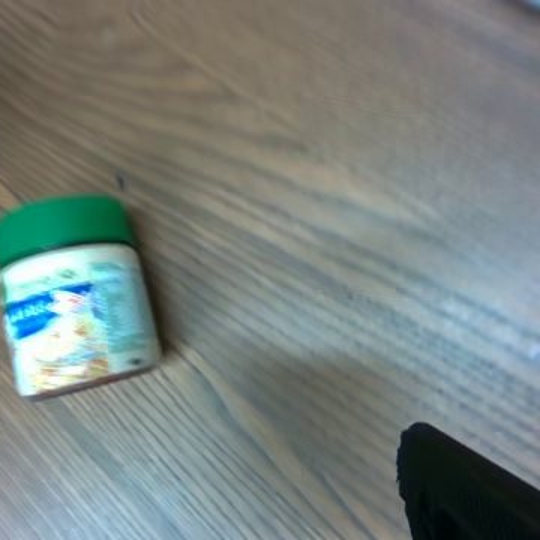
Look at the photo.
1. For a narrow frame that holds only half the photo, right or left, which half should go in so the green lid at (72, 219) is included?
Left
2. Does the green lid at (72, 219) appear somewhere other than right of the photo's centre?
Yes
